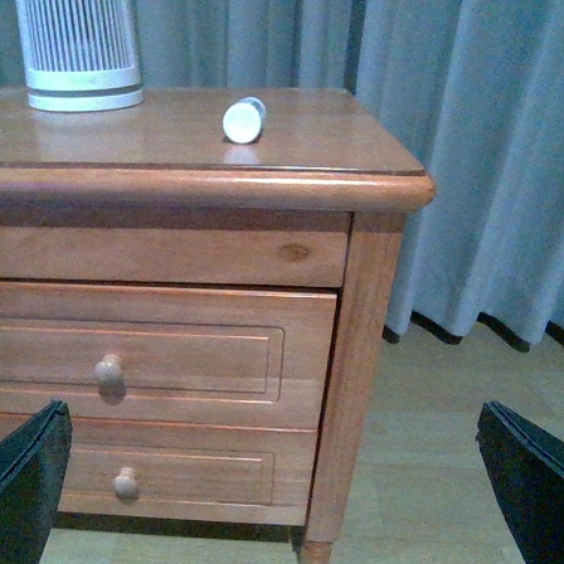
**How far left/right must the TCP travel to sit in line with the drawer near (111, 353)? Reply in plain English.**
That's 11.1 cm to the left.

**Find the distance between the bottle and the camera. Reply in plain English.**
Its depth is about 37.7 cm.

**Would the gripper still be short of the drawer after advancing 50 cm in the direction it points?**
nope

